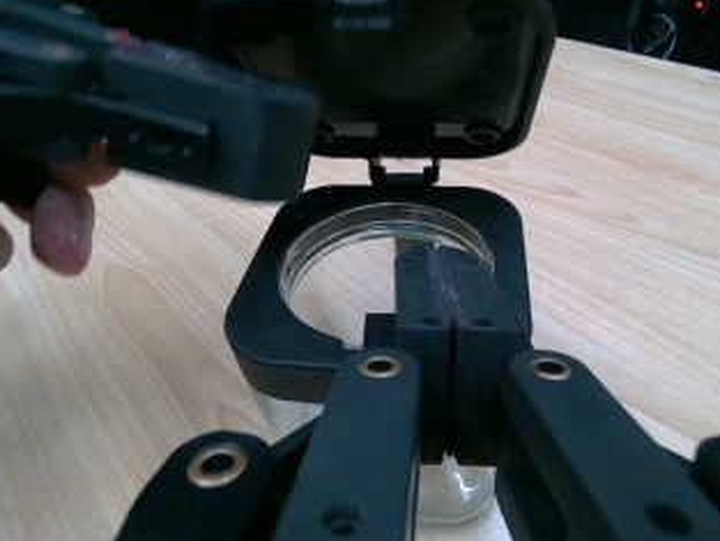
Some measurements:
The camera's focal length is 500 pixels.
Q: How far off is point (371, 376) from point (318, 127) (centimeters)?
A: 8.7 centimeters or so.
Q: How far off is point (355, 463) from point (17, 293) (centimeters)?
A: 28.3 centimeters or so.
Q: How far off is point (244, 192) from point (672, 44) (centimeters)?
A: 181.9 centimeters or so.
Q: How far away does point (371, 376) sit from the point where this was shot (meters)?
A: Estimated at 0.072 meters.
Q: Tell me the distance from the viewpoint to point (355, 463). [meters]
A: I'd say 0.055 meters.
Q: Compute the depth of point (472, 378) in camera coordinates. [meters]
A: Around 0.078 meters.
